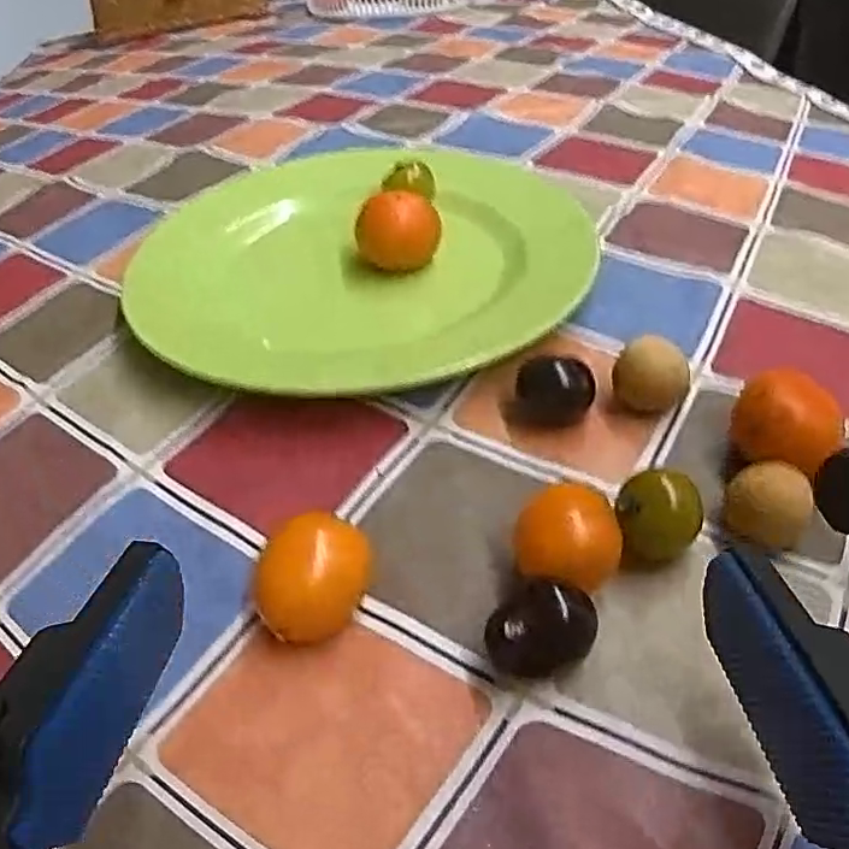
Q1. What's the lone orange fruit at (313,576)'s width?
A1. Around 3.0 cm across.

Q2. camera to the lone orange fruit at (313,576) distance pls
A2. It's 18.6 cm away.

